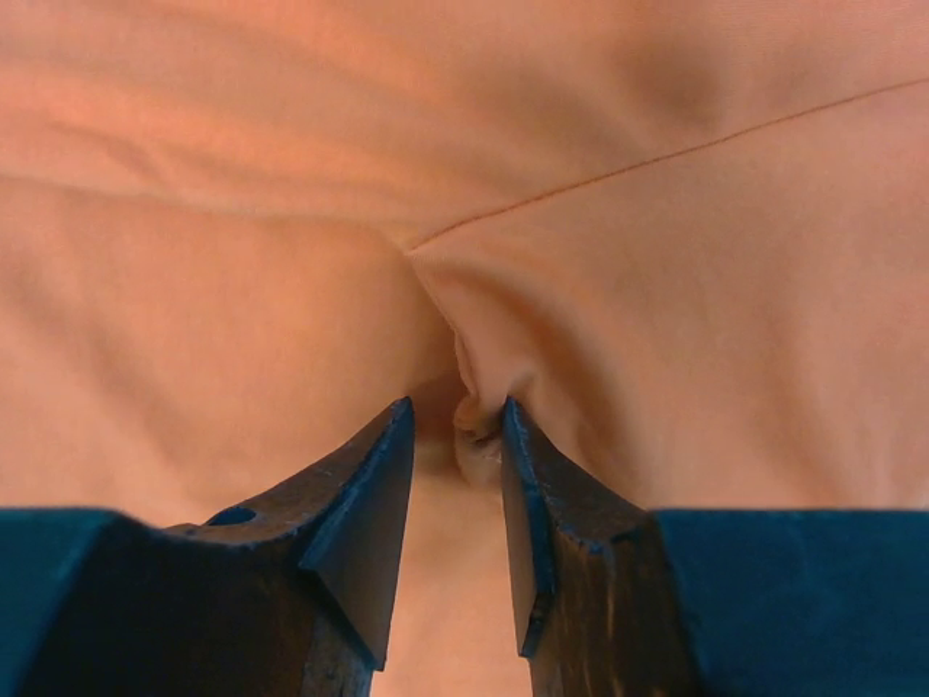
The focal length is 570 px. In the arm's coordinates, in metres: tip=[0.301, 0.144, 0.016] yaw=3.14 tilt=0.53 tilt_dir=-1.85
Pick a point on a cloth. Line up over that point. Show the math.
Cloth: at (630, 217)
Spot straight below the gripper: (455, 414)
Error right in the image ≈ 0.046 m
Error up in the image ≈ 0.049 m
Image right, in the arm's axes = (cos(yaw), sin(yaw)) = (cos(3.14), sin(3.14)) = (-1.000, 0.002)
Image up, in the arm's axes = (-sin(yaw), cos(yaw)) = (-0.002, -1.000)
Move = error right × image right + error up × image up = 0.046 × (-1.000, 0.002) + 0.049 × (-0.002, -1.000) = (-0.046, -0.049) m
Goal = tip + move = (0.301, 0.144) + (-0.046, -0.049) = (0.255, 0.095) m
Distance to move = √((-0.046)² + (-0.049)²) = 0.067 m
Lined up to begin with (within 0.02 m)? 0.067 ≥ 0.02, so no
